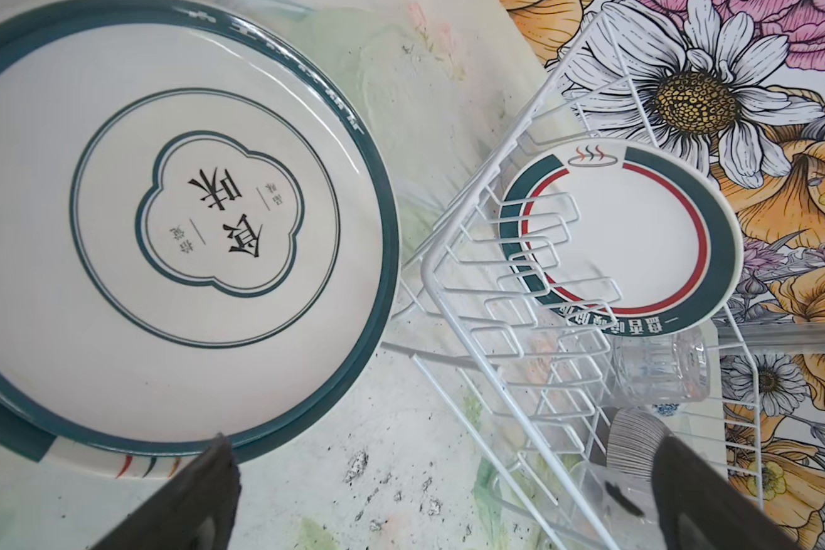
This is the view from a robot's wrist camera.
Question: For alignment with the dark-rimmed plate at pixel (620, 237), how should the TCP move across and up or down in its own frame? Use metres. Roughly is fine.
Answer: Right by 0.14 metres, down by 0.07 metres.

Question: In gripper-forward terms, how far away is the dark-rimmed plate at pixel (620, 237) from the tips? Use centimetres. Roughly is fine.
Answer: 23 centimetres.

